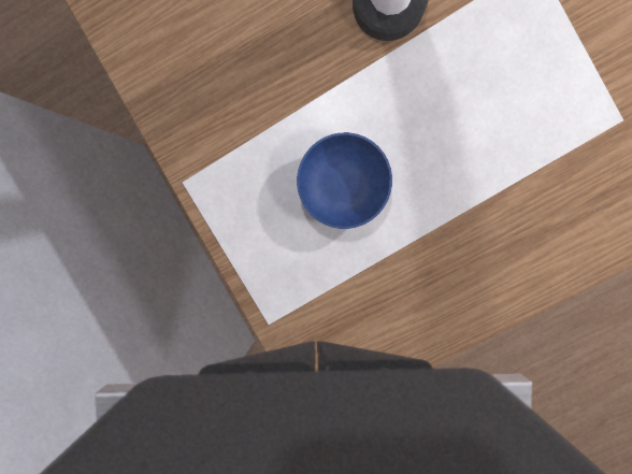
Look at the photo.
**Question:** I want to know how far the bowl @ (344, 181) is from the camera. Answer in centimetres. A rough figure will do. Don't use digits.
**Answer:** Forty-five centimetres.

**Question:** How far would I have to move to get from the bowl @ (344, 181) to pixel (564, 362) in a straight line (centimetres)? A rough figure will do. Don't use digits.
**Answer:** One hundred twenty-five centimetres.

**Question:** Not the pixel distance, the real one: how far is pixel (171, 123) from pixel (571, 230) (centimetres)? A rough figure will do. Don't use digits.
**Answer:** Fifty-three centimetres.

**Question:** How far is pixel (564, 362) from where the picture was taken (centimetres)? A rough figure will do. Don't use digits.
**Answer:** One hundred twenty-two centimetres.

**Question:** Distance of pixel (508, 167) from camera < 20 centimetres? Answer yes or no.
**Answer:** No.

**Question:** What's the camera's distance to pixel (40, 99) (centimetres)? A rough figure will do. Don't use digits.
**Answer:** One hundred twenty-eight centimetres.

**Question:** how far away is pixel (187, 79) from the camera in this shot
Answer in centimetres. A rough figure will do. Don't use digits.
**Answer:** Forty-six centimetres.

**Question:** How far off is pixel (571, 230) from whoever took this picture (centimetres)? A rough figure will do. Don't use digits.
**Answer:** Forty-four centimetres.

